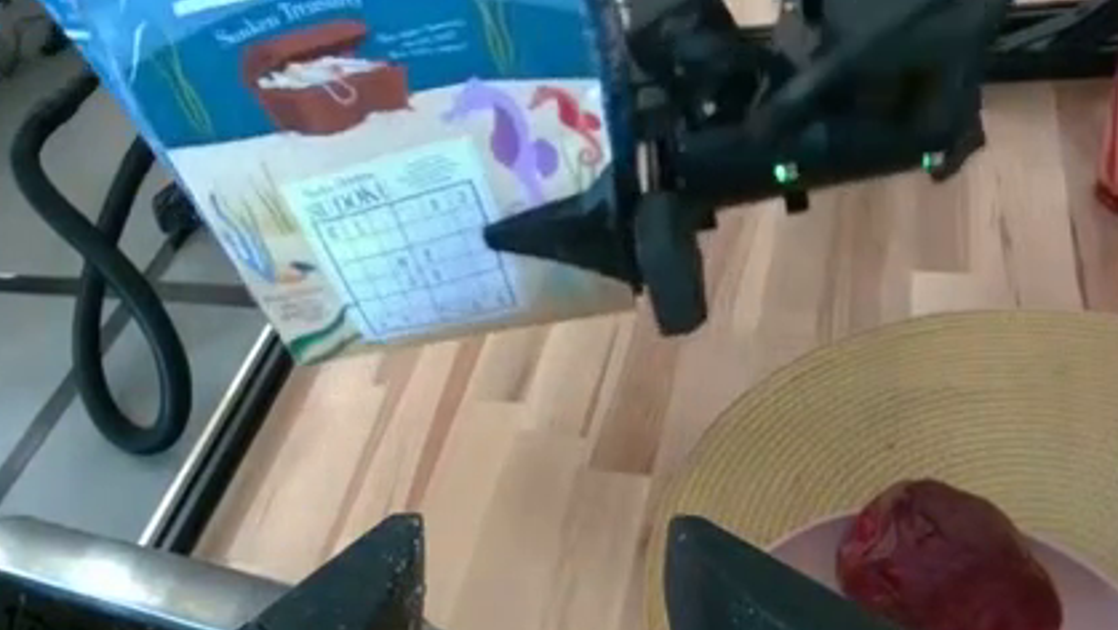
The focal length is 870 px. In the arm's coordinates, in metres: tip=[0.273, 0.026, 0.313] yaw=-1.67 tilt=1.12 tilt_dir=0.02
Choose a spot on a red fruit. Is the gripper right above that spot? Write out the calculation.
Red fruit: pixel (937, 567)
Going straight down, the gripper lands: below the picture
Gap right in the picture ≈ 0.118 m
Gap up in the picture ≈ 0.131 m
Picture right, in the arm's axes = (cos(yaw), sin(yaw)) = (cos(-1.67), sin(-1.67)) = (-0.099, -0.995)
Picture up, in the arm's axes = (-sin(yaw), cos(yaw)) = (0.995, -0.099)
Move = gap right * picture right + gap up * picture up = 0.118 * (-0.099, -0.995) + 0.131 * (0.995, -0.099) = (0.119, -0.130) m
Goal = tip + move = (0.273, 0.026) + (0.119, -0.130) = (0.392, -0.104) m
Length of the move = sqrt(0.119^2 + (-0.130)^2) = 0.176 m
Lined up (within 0.02 m)? 0.176 >= 0.02, so no
